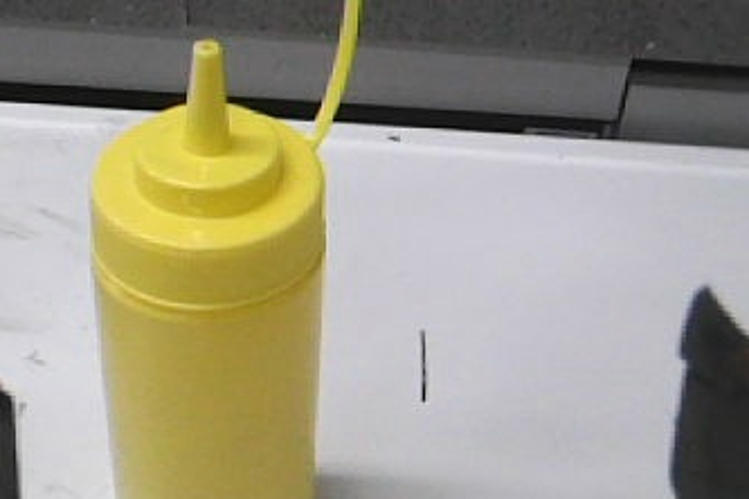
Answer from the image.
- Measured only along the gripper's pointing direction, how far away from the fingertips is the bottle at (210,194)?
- 14.5cm
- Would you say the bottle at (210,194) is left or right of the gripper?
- left
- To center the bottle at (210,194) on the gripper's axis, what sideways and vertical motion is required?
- left: 2.9cm, down: 4.0cm
